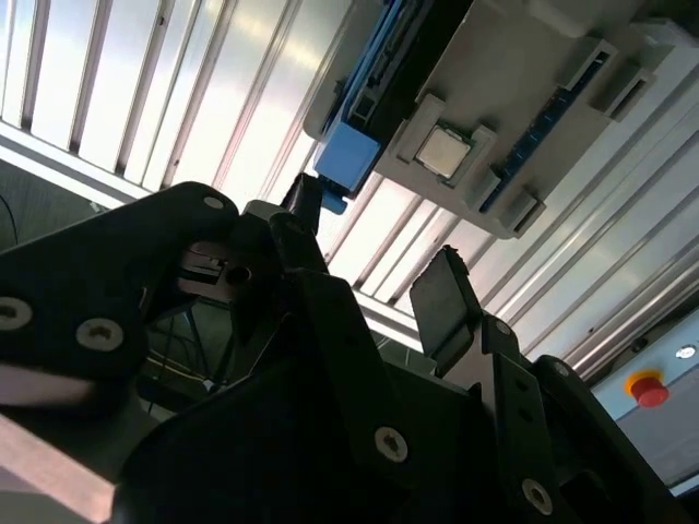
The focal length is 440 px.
nearer item, point (x=418, y=194) vs point (x=450, y=83) ... point (x=450, y=83)
point (x=38, y=118) camera range ... 355 millimetres
Euclidean point (x=450, y=83)–point (x=568, y=345) ... 308 millimetres
measured depth of point (x=296, y=294) ... 87 millimetres
depth to point (x=343, y=415) ... 65 millimetres
